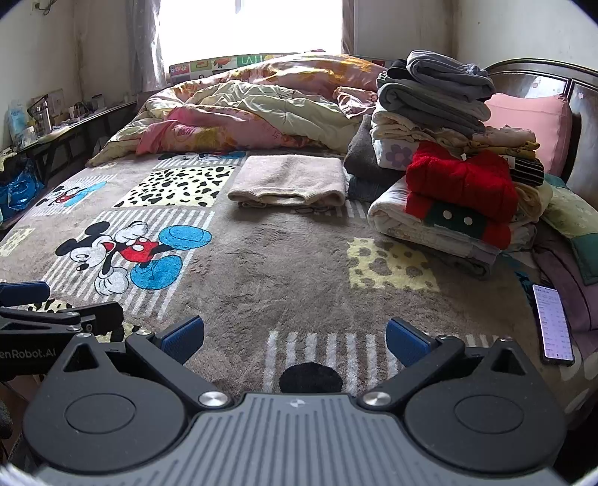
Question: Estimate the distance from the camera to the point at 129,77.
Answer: Approx. 1.582 m

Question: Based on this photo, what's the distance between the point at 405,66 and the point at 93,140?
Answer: Approx. 2.530 m

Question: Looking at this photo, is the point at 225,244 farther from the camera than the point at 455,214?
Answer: Yes

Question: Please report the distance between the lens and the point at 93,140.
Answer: Approx. 1.840 m

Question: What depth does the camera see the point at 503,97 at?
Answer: Approx. 0.819 m

